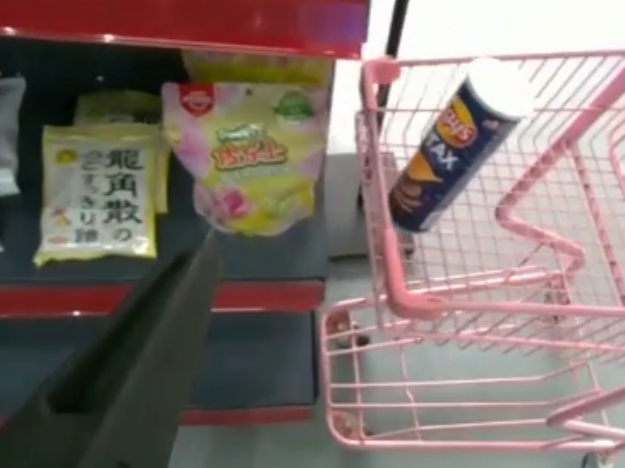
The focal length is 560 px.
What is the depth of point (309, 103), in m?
0.596
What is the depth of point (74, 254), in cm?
64.4
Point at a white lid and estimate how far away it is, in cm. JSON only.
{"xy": [498, 83], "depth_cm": 48.6}
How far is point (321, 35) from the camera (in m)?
0.345
